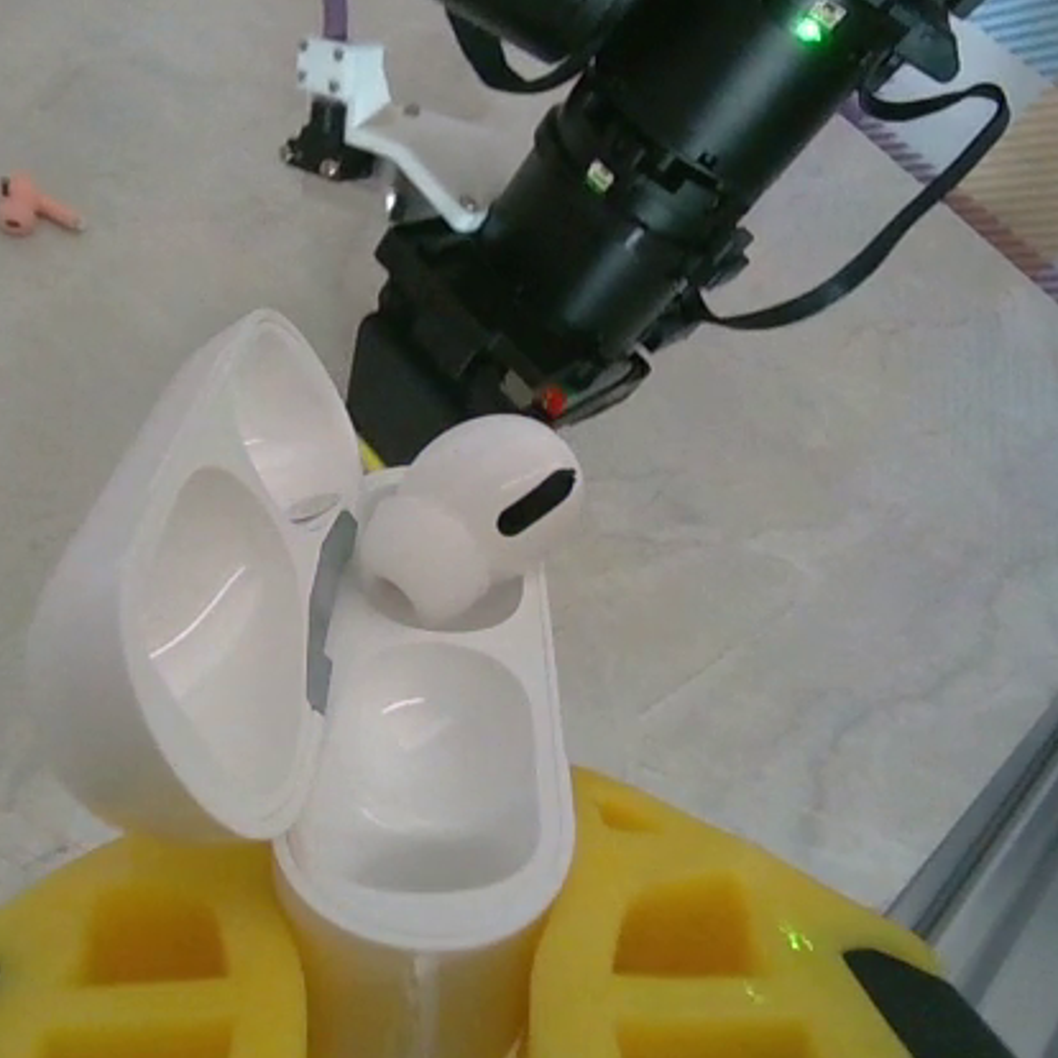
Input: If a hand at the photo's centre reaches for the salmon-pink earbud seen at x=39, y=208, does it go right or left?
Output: Left.
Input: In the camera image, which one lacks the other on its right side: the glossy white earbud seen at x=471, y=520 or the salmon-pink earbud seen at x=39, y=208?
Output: The glossy white earbud.
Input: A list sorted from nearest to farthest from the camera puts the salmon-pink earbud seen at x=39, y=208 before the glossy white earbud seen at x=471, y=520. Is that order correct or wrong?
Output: Wrong.
